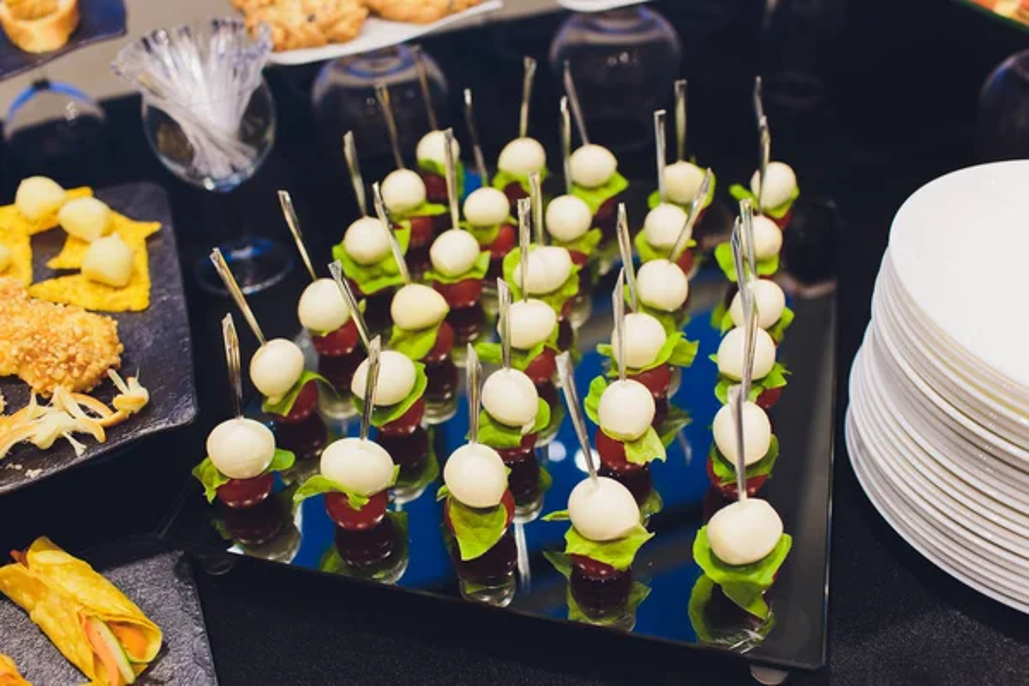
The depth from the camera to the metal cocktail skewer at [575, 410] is 65.6 cm.
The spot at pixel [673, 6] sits 112.6 cm from the camera.
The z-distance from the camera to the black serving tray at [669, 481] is 73.3 cm.
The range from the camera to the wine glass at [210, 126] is 87.5 cm.
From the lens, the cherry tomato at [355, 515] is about 70.6 cm away.
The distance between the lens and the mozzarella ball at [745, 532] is 65.1 cm.
